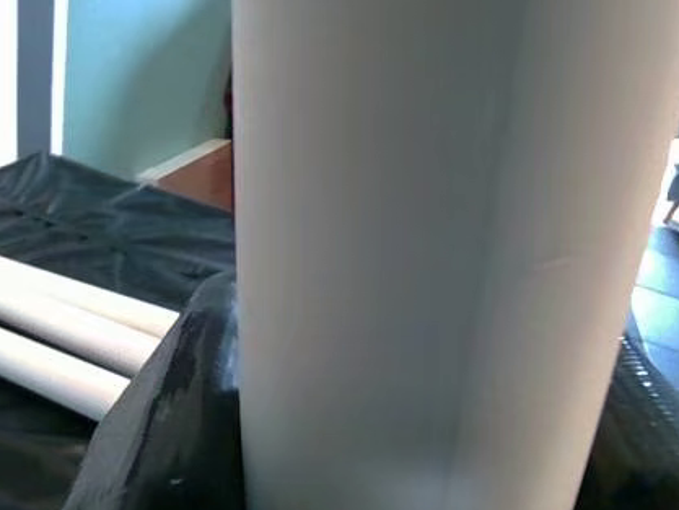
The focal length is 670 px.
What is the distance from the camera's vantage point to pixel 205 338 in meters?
0.069

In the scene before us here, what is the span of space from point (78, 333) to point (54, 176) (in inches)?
15.99

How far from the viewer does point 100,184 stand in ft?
2.620

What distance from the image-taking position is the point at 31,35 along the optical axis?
85.1 centimetres

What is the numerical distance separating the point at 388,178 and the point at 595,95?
18 millimetres

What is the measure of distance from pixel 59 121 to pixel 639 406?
100.2 cm

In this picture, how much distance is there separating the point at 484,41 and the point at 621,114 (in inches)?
0.55

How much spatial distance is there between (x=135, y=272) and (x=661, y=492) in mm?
596

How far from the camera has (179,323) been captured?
0.072m

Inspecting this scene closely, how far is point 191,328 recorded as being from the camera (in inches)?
2.79

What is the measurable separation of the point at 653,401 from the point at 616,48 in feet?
0.107

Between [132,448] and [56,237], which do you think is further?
[56,237]

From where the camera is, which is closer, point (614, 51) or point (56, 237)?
point (614, 51)

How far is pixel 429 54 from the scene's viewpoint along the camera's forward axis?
0.050 metres

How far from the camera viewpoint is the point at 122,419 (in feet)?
0.200

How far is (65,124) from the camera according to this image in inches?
39.42

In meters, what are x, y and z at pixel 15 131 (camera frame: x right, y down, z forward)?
(-0.440, -0.168, 0.876)

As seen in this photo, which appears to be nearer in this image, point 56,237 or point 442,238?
point 442,238

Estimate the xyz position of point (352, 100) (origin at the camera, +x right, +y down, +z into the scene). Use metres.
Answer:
(0.001, -0.012, 0.053)

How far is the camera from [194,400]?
0.061 m

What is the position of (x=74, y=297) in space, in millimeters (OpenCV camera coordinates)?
(-216, 35, 530)
